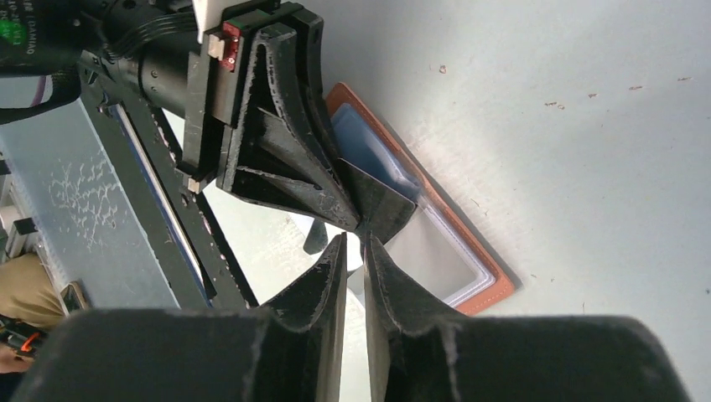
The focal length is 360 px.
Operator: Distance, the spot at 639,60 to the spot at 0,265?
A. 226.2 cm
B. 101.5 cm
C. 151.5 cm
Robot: B
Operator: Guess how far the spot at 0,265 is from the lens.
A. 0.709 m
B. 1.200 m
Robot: A
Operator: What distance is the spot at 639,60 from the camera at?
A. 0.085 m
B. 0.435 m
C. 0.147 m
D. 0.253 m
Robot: C
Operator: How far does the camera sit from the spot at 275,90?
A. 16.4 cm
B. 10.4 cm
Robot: A
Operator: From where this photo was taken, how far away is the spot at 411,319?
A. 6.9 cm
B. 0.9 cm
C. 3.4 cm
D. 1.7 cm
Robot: A
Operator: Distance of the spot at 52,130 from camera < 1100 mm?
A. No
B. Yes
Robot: B
